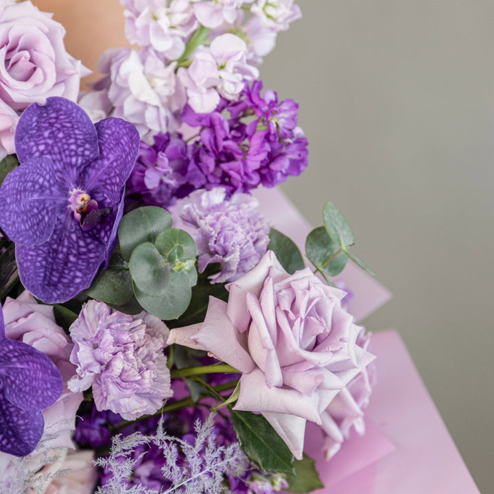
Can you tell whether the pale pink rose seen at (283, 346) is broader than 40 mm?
Yes
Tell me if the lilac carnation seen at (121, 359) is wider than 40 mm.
Yes
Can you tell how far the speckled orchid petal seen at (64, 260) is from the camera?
I'd estimate 412 mm.
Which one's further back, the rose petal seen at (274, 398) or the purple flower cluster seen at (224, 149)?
The purple flower cluster is more distant.
